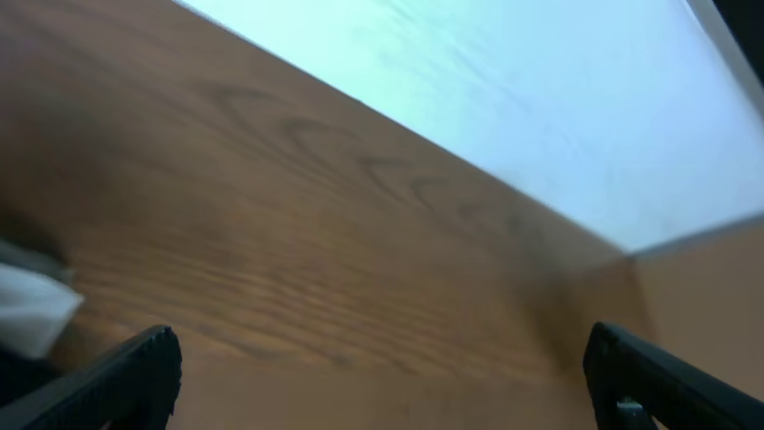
### what's the forward distance to the white garment seen at [13, 307] from the fingertips along the gripper's axis
0.117m.

### Q: lateral offset of the white garment seen at [13, 307] from the end effector's fingertips.
Left by 0.207m.

